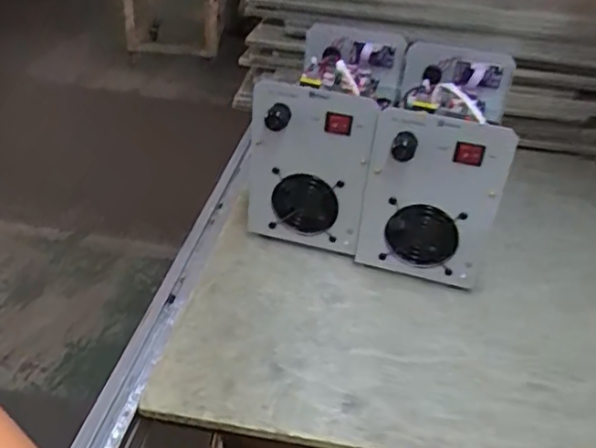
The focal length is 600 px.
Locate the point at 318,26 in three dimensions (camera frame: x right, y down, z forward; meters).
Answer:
(0.034, -0.319, 0.970)

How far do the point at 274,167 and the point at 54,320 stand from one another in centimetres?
126.0

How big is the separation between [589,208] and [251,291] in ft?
1.90

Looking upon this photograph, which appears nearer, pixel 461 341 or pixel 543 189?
pixel 461 341

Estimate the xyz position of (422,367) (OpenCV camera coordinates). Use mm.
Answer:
(132, 152, 636)

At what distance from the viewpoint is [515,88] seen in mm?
1045

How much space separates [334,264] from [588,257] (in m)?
0.38

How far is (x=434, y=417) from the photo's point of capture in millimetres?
585

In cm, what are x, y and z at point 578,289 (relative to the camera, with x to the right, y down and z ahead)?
(36.5, 8.5, 77.9)

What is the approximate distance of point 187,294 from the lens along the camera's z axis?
0.73m

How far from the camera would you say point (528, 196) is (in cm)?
95.6

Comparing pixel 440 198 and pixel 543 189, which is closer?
pixel 440 198

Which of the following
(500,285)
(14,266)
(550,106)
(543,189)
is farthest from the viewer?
(14,266)

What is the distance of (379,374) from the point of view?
626mm

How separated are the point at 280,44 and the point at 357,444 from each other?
0.74 meters

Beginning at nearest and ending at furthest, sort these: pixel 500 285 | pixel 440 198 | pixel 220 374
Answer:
pixel 220 374 < pixel 440 198 < pixel 500 285

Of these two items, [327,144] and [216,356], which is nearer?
[216,356]

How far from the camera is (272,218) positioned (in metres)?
0.78

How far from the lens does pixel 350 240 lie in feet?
2.50

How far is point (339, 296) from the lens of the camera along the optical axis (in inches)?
28.74

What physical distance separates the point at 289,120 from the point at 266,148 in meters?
0.05

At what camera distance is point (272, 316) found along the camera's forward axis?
68.9 cm

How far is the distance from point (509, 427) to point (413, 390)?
0.318 ft
